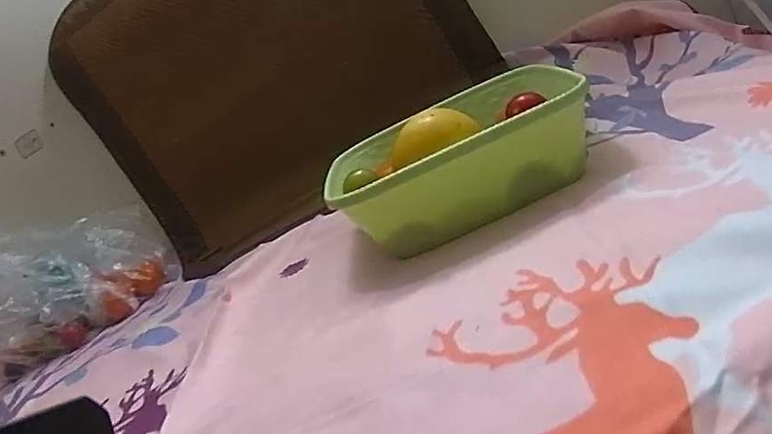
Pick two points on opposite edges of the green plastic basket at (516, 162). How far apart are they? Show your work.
Actual size ≈ 15.3 cm
Edge pixels: (348, 215), (584, 107)
Size in the image = √((584 - 348)² + (215 - 107)²) = 260 px
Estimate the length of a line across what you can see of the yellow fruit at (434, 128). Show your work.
Actual size ≈ 5.0 cm
Edge pixels: (392, 149), (465, 114)
Size in the image = √((465 - 392)² + (149 - 114)²) = 81 px
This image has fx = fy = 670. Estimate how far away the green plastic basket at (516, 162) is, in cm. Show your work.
Depth = focal length × actual size / size in the image = 670 × 15.3 / 260 = 39.4 cm
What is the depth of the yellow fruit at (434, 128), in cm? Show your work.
Depth = focal length × actual size / size in the image = 670 × 5.0 / 81 = 41.4 cm
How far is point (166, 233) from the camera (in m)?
0.721
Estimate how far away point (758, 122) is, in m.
0.334
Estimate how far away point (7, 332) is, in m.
0.644
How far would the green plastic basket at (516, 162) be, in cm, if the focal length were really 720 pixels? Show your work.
Depth = focal length × actual size / size in the image = 720 × 15.3 / 260 = 42.4 cm
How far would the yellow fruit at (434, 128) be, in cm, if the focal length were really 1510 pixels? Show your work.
Depth = focal length × actual size / size in the image = 1510 × 5.0 / 81 = 93.2 cm
